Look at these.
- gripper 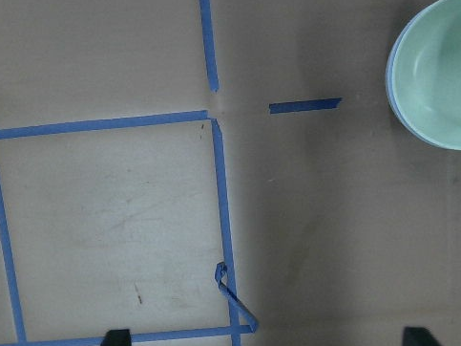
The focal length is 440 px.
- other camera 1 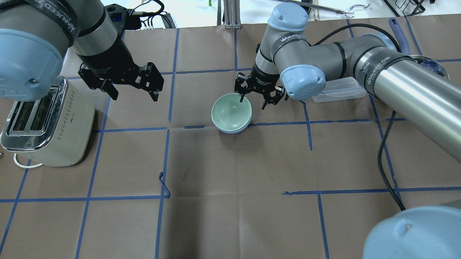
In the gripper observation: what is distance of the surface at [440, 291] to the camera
around 18.9 inches
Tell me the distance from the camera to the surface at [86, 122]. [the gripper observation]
around 18.1 inches
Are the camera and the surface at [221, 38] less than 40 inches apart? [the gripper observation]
yes
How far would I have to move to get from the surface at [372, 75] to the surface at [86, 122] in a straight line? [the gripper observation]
around 11.7 inches
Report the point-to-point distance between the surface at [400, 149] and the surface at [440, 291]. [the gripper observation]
around 6.5 inches
